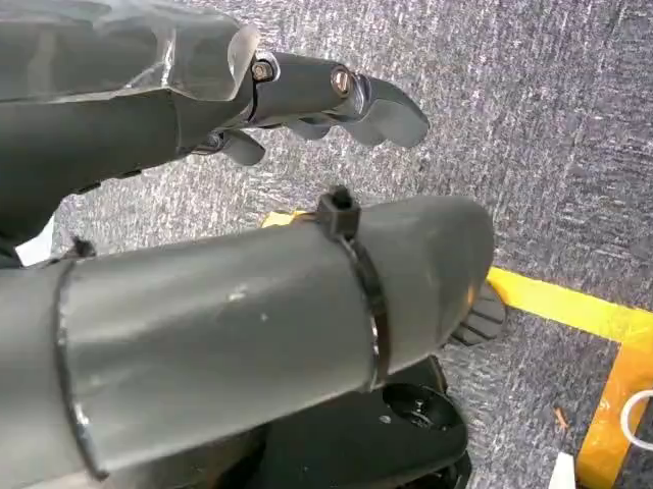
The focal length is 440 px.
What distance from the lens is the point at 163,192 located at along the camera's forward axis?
2.824ft

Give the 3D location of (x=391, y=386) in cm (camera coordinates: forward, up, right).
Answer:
(28.0, -9.1, 4.2)

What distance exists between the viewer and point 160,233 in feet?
2.870

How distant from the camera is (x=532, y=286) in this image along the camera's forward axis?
557 mm

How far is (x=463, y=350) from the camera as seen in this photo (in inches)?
23.79

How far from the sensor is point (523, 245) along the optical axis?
0.557 meters

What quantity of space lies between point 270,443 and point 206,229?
66.4cm

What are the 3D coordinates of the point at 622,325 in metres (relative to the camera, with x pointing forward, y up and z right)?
(0.513, -0.095, 0.348)

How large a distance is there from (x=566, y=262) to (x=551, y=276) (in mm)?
25

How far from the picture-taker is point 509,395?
58.1 cm

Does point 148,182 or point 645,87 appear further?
point 148,182

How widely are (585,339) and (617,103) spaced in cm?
28.0

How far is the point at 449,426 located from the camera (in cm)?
25.9

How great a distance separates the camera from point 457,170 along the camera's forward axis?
0.589m

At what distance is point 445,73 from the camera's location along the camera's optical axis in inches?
23.04

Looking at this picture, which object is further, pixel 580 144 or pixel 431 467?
pixel 580 144

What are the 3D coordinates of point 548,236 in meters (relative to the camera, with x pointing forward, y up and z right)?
(0.543, 0.009, 0.275)

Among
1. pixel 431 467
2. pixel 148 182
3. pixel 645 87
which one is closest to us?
pixel 431 467

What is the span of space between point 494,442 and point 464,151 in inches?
15.70

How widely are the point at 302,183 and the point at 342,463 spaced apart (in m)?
0.551

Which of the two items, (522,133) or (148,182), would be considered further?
(148,182)

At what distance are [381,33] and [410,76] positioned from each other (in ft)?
0.262

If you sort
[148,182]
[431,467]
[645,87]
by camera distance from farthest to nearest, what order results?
[148,182] → [645,87] → [431,467]
